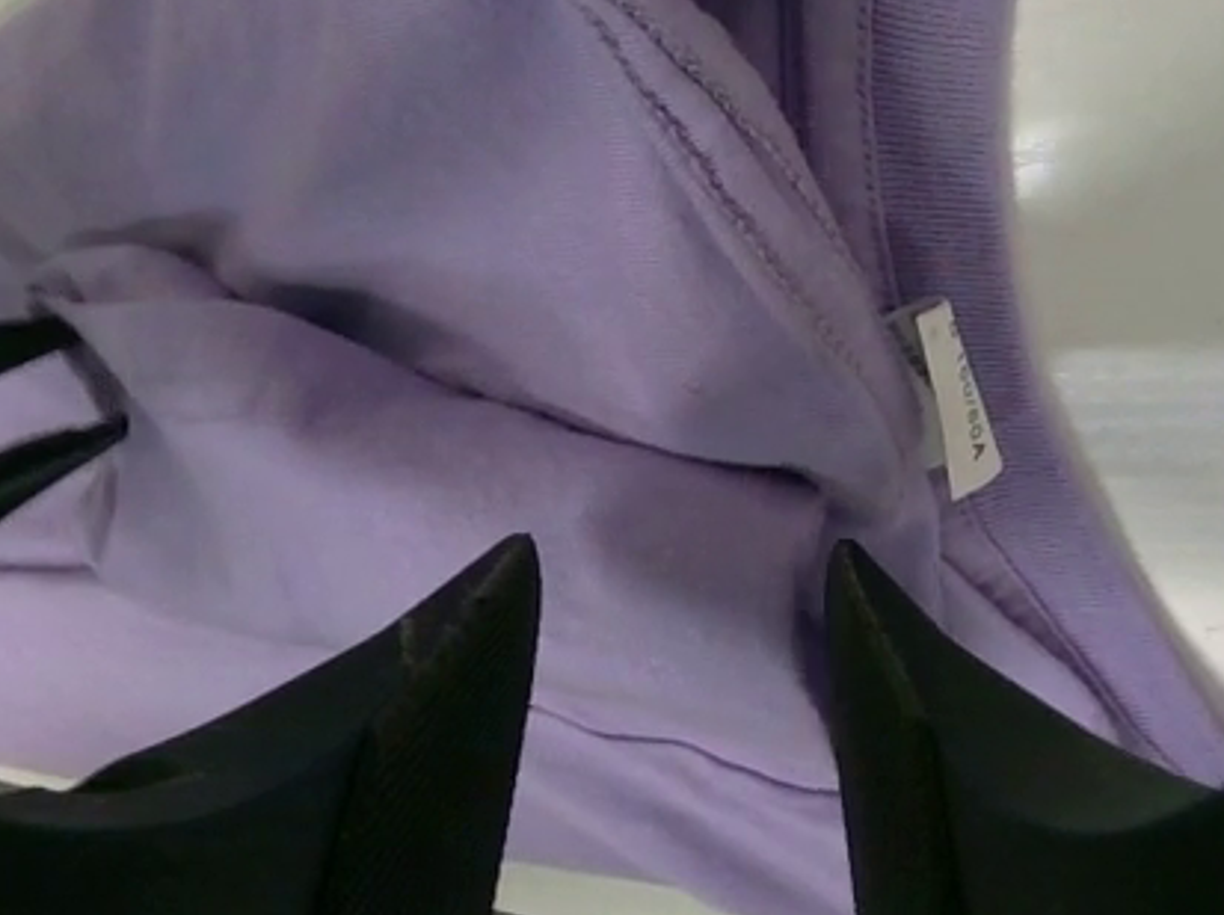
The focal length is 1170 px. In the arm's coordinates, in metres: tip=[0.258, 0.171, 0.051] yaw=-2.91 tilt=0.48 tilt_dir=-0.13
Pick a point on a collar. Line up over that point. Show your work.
Collar: pixel (715, 155)
Where the gripper would land: (744, 471)
Error right in the picture ≈ -0.003 m
Error up in the picture ≈ 0.050 m
Picture right, in the arm's axes = (cos(yaw), sin(yaw)) = (cos(-2.91), sin(-2.91)) = (-0.973, -0.230)
Picture up, in the arm's axes = (-sin(yaw), cos(yaw)) = (0.230, -0.973)
Move = error right × picture right + error up × picture up = -0.003 × (-0.973, -0.230) + 0.050 × (0.230, -0.973) = (0.014, -0.048) m
Goal = tip + move = (0.258, 0.171) + (0.014, -0.048) = (0.272, 0.123) m
Distance to move = √(0.014² + (-0.048)²) = 0.050 m
Lined up before moving (within 0.02 m)? 0.050 ≥ 0.02, so no
